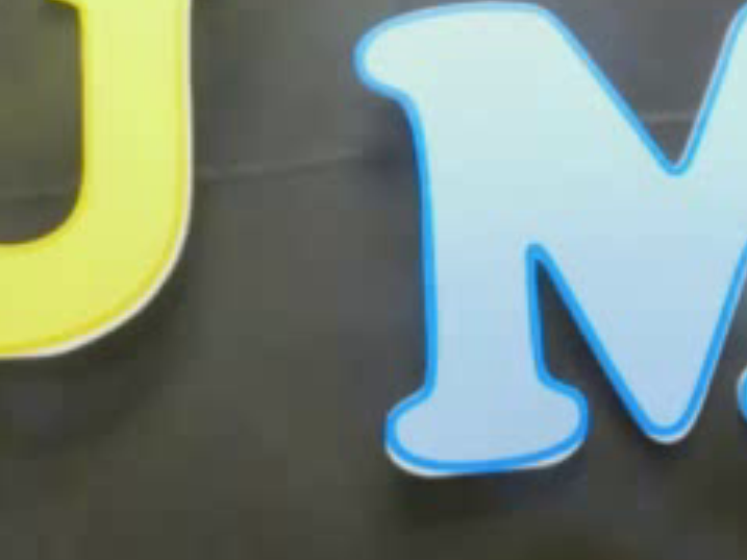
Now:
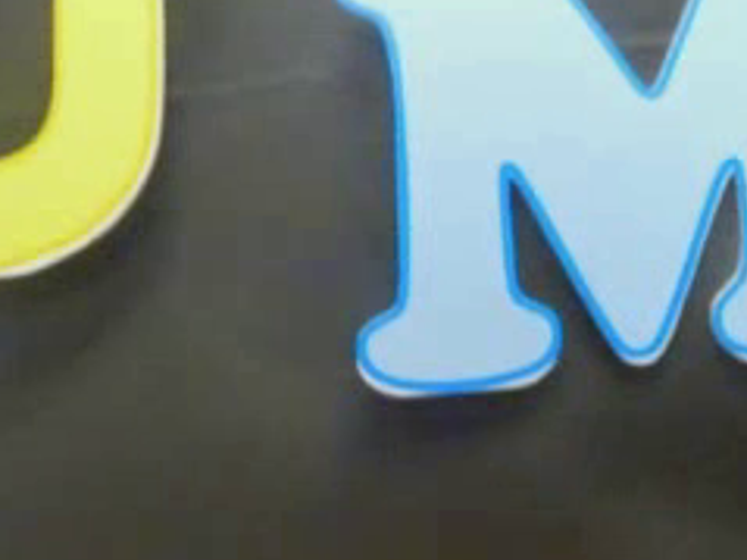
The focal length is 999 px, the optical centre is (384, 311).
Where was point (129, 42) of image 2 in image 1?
[158, 122]
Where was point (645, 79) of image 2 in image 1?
[670, 156]
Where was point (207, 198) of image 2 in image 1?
[237, 276]
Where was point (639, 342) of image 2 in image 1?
[666, 420]
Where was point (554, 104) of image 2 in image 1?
[579, 184]
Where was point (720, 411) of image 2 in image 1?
[746, 485]
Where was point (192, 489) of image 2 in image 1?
out of view
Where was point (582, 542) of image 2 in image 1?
out of view
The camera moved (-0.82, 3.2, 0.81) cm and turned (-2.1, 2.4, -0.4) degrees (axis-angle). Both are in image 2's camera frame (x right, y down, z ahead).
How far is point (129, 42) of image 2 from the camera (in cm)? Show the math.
Match in image 1: (158, 122)
Lens distortion: too large to triangulate
Depth ≈ 62.1 cm
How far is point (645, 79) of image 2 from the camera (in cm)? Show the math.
Match in image 1: (670, 156)
Lens distortion: too large to triangulate
Depth ≈ 62.0 cm
